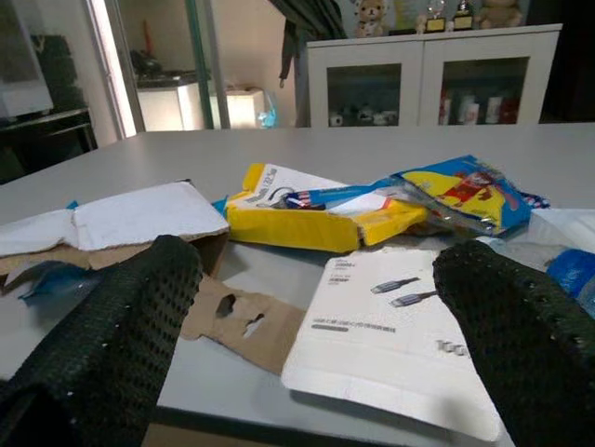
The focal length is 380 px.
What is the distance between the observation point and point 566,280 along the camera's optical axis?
0.20 m

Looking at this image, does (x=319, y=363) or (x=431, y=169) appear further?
(x=431, y=169)

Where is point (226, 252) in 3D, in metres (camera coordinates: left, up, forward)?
(0.064, -0.030, 0.334)

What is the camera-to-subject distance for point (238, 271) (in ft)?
1.00

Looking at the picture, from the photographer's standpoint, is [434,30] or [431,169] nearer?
[431,169]

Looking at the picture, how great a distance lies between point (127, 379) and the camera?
0.213 ft

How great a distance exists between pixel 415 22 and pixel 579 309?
55.68 inches

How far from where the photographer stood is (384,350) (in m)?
0.19

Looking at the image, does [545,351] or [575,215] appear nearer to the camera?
[545,351]

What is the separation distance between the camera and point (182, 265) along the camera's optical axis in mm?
90

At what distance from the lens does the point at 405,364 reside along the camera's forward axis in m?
0.18

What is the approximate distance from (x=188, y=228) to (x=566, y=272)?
9.61 inches

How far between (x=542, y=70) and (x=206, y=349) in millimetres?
1170

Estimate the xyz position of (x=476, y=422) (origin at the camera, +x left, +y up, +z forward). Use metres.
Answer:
(-0.076, -0.086, 0.158)

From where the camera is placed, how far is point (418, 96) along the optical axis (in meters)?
1.12

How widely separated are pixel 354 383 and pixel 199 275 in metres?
0.11

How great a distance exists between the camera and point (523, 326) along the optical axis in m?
0.07

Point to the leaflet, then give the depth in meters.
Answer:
[390,326], 0.202 meters
